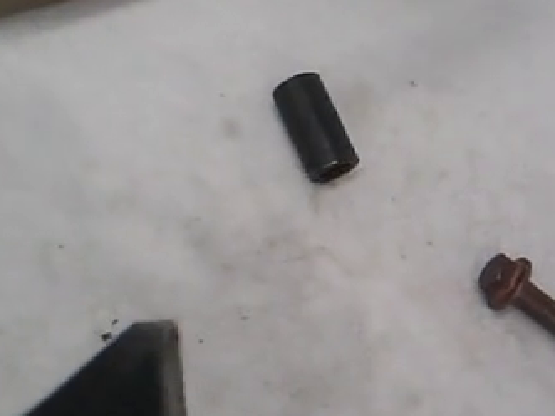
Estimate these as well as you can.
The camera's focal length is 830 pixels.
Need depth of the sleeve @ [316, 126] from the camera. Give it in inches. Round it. 11 in
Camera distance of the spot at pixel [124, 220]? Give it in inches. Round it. 10 in
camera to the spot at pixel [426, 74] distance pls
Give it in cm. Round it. 32 cm
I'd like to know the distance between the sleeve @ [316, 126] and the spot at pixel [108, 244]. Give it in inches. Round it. 3 in
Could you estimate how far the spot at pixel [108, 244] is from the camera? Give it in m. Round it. 0.25 m
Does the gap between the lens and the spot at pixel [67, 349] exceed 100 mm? yes
